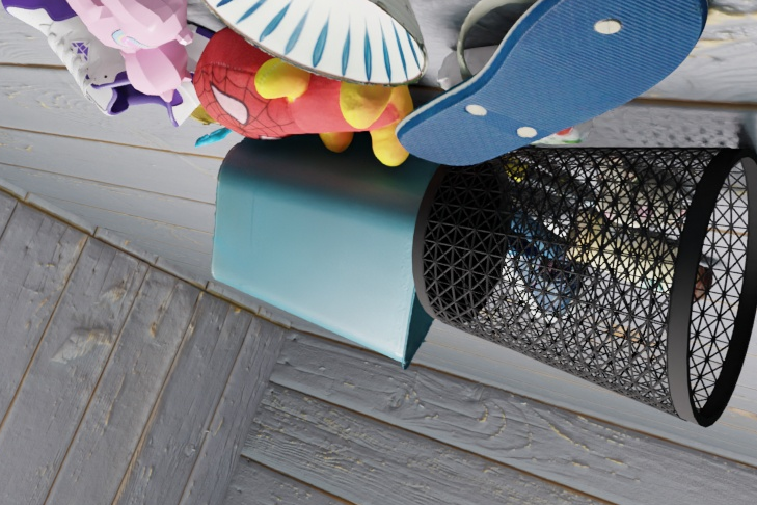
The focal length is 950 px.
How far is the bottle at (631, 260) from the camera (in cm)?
105.9
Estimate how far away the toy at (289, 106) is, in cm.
87.5
